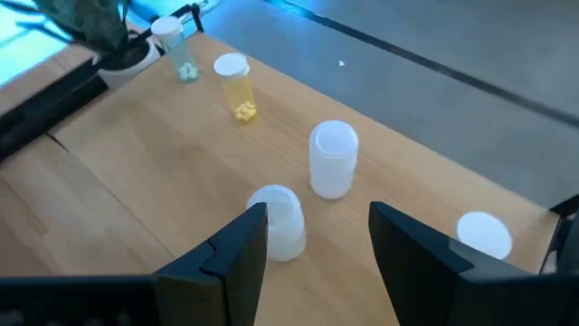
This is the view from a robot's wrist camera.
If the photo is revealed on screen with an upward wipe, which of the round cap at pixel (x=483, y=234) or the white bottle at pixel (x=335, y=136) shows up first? The round cap
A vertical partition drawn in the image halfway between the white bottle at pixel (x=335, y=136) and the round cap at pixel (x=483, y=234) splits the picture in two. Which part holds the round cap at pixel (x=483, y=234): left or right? Right
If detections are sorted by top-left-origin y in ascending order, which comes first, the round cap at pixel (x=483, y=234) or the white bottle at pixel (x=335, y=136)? The white bottle
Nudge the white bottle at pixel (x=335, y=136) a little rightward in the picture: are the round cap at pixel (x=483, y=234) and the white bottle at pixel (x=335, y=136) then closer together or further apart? Closer together
